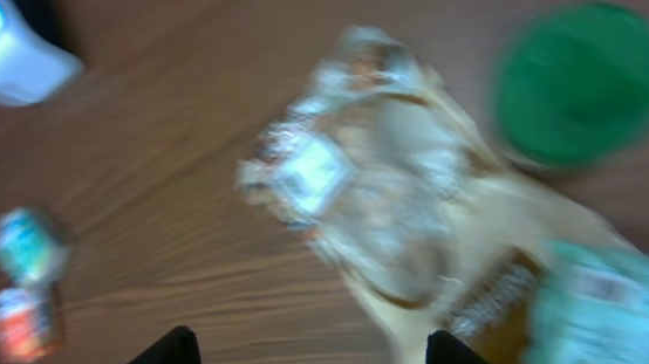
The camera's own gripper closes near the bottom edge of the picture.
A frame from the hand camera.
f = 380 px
Query: How much more must the gripper move forward for its fingers to be level with the packet at column 614, row 328, in centimeters? Leave out the unit.
Result: 8.5
Query: How far should you strafe to line up with the packet at column 614, row 328, in centimeters? Leave out the unit. Positive means right.
Result: +15.5
